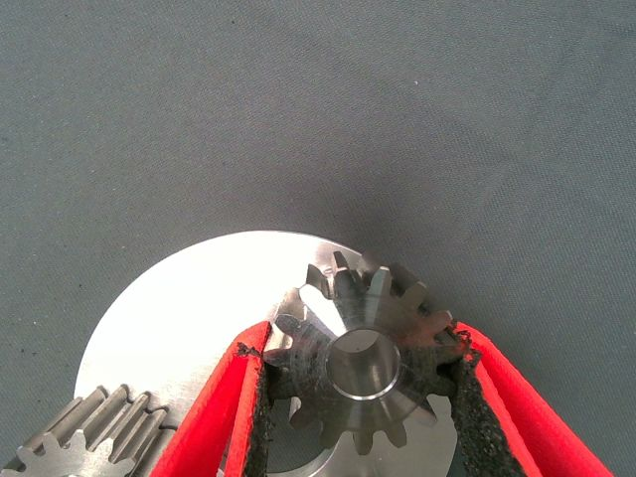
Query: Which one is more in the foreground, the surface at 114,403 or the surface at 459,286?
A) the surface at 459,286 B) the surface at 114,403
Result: B) the surface at 114,403
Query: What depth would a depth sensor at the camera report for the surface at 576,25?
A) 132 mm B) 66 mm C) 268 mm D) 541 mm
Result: A) 132 mm
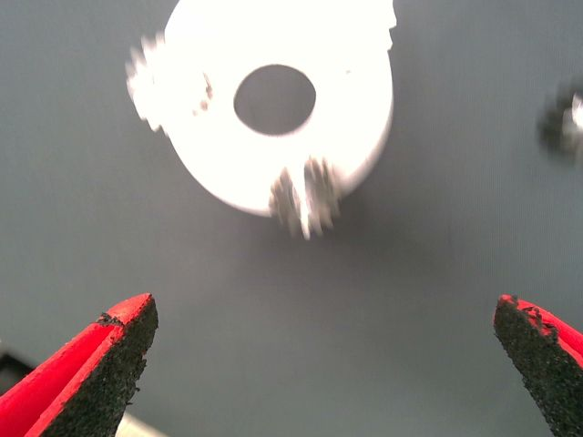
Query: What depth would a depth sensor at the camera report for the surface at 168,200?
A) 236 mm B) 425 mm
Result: A) 236 mm
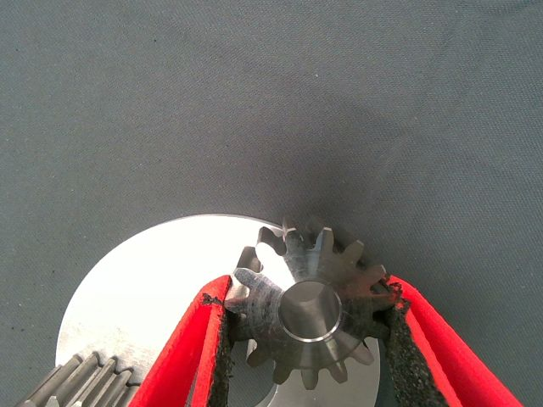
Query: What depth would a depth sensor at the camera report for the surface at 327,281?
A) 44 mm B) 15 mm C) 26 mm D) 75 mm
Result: D) 75 mm
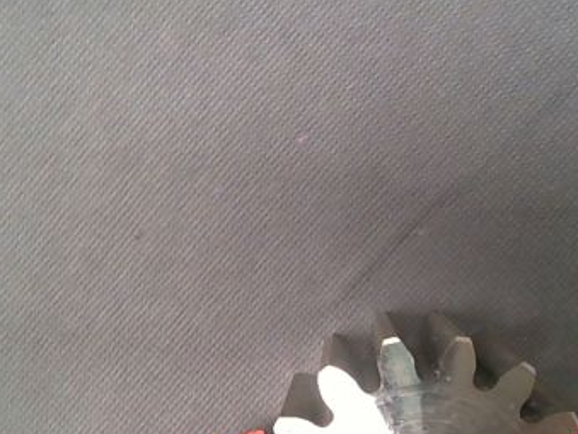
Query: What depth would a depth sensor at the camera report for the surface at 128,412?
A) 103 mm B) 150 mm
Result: A) 103 mm
